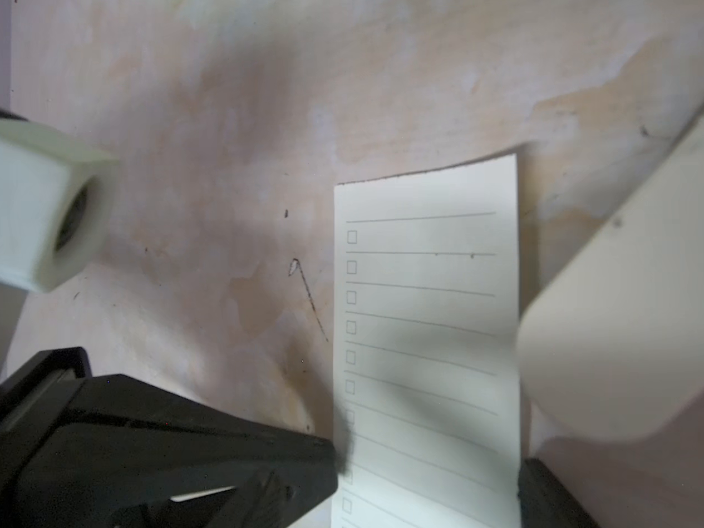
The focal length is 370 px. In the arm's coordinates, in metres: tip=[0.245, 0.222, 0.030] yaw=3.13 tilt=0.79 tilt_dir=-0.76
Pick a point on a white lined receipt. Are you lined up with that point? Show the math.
White lined receipt: at (426, 511)
Spot straight below the gripper: (447, 457)
Gap right in the image ≈ -0.008 m
Gap up in the image ≈ -0.018 m
Image right, in the arm's axes = (cos(yaw), sin(yaw)) = (cos(3.13), sin(3.13)) = (-1.000, 0.012)
Image up, in the arm's axes = (-sin(yaw), cos(yaw)) = (-0.012, -1.000)
Move = gap right · image right + gap up · image up = -0.008 · (-1.000, 0.012) + (-0.018) · (-0.012, -1.000) = (0.008, 0.018) m
Goal = tip + move = (0.245, 0.222) + (0.008, 0.018) = (0.253, 0.240) m
Length of the move = √(0.008² + 0.018²) = 0.01970 m
Lined up (within 0.02 m)? 0.01970 < 0.02, so yes
